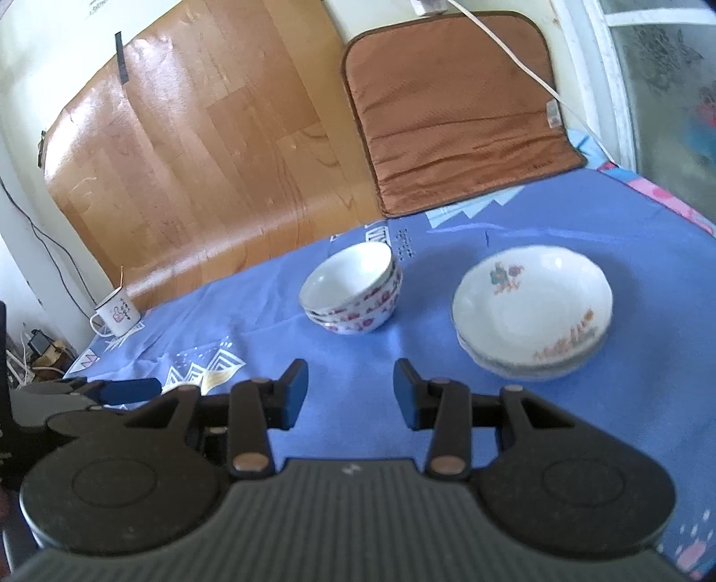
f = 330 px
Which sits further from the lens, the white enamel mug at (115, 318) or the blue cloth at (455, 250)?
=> white enamel mug
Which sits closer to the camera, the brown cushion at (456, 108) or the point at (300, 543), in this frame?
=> point at (300, 543)
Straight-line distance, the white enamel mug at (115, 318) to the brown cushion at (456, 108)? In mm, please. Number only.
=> 787
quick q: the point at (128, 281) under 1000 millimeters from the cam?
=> yes
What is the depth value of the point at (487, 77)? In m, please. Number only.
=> 0.437
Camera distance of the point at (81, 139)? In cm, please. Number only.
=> 50.9
